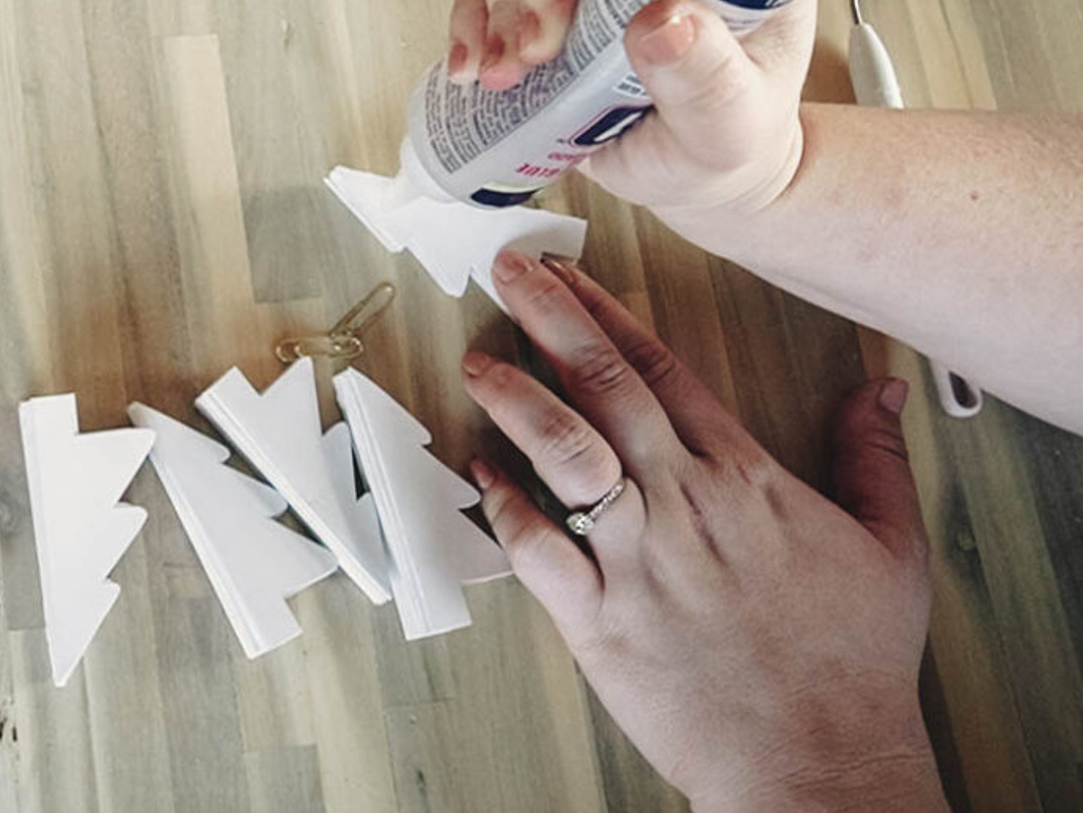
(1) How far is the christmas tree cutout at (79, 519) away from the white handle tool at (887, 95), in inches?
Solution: Approx. 12.2 in.
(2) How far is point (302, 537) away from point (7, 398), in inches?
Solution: Approx. 4.2 in.
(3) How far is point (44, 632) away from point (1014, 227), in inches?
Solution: Approx. 12.8 in.
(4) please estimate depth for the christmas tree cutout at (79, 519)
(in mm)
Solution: Approx. 539 mm.
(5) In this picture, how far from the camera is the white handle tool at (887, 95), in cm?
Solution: Approx. 58.8 cm.
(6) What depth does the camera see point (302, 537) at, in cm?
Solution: Approx. 55.6 cm.
